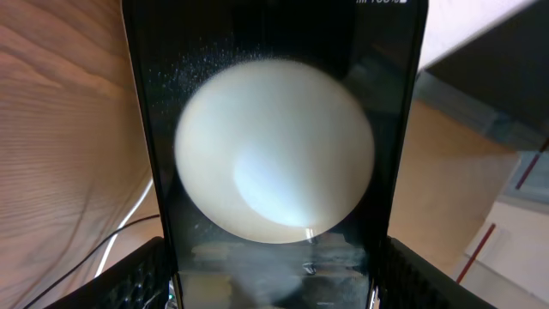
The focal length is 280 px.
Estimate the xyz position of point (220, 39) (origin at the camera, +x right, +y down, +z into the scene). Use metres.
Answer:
(-0.014, -0.029, 0.069)

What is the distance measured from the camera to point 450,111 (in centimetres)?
80.1

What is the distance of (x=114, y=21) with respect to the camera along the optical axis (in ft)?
0.822

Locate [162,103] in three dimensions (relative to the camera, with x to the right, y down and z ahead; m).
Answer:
(-0.030, -0.014, 0.074)

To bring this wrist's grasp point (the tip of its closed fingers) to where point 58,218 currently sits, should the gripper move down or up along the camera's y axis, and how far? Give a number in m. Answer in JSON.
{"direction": "down", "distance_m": 0.042}

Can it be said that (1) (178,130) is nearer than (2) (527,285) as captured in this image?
Yes

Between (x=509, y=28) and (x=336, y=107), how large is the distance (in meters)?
0.573

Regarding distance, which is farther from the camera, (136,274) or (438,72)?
(438,72)

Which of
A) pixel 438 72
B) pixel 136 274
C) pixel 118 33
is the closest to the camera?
pixel 136 274

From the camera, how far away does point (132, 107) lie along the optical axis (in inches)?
13.59

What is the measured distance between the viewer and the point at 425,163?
31.49 inches

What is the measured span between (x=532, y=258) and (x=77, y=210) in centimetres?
294.3

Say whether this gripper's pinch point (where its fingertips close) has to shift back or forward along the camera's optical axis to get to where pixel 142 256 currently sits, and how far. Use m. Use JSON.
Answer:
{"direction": "back", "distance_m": 0.017}

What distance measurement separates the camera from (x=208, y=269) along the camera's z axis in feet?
0.302

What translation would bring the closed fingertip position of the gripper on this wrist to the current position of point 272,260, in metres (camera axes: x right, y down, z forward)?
(0.000, 0.001, -0.005)

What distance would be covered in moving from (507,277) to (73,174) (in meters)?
3.046

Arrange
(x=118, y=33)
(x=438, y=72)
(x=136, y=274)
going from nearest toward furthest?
(x=136, y=274)
(x=118, y=33)
(x=438, y=72)

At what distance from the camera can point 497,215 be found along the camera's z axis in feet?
7.967

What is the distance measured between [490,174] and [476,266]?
229.0cm

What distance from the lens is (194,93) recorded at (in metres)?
0.073

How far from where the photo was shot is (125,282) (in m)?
0.069

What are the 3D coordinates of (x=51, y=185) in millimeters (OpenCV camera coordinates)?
(-236, 32, 289)

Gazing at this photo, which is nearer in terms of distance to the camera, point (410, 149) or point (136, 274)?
point (136, 274)

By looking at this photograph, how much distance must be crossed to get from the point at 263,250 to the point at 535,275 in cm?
293.7

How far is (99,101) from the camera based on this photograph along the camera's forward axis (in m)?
0.288

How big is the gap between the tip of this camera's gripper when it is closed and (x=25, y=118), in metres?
0.247

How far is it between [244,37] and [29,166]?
287 mm
